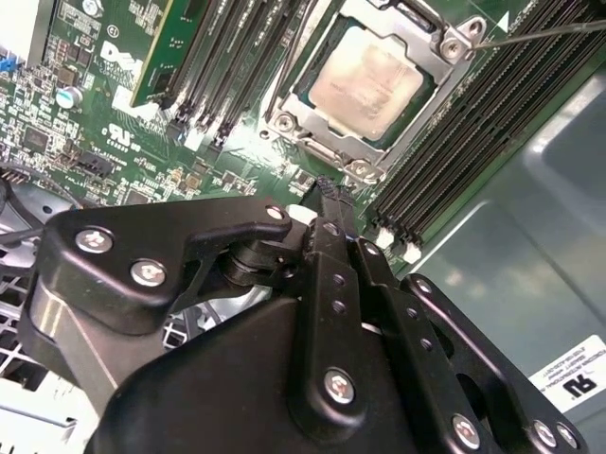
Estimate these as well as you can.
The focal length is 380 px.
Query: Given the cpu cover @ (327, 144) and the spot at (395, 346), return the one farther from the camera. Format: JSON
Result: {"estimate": "cpu cover @ (327, 144)"}
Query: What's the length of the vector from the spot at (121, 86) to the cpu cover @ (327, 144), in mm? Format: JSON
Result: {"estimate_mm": 105}
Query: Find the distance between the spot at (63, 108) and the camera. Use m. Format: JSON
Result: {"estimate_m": 0.188}
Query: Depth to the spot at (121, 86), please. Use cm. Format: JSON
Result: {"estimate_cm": 18.2}
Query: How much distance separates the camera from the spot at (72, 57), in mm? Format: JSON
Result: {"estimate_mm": 173}
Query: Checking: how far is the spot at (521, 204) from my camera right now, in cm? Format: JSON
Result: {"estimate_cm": 18.4}
